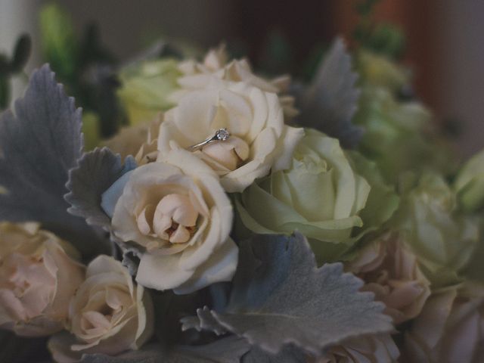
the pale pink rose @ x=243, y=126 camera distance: 0.280 metres
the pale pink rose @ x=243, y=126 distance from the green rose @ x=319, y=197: 0.036 metres
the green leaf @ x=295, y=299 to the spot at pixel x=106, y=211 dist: 0.068 metres
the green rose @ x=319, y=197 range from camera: 0.277 metres
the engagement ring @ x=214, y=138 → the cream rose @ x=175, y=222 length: 0.032 metres
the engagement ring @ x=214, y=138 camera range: 0.271 metres
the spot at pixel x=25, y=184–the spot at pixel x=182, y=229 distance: 0.078 metres
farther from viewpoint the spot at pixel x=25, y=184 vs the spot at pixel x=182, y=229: The spot at pixel x=25, y=184
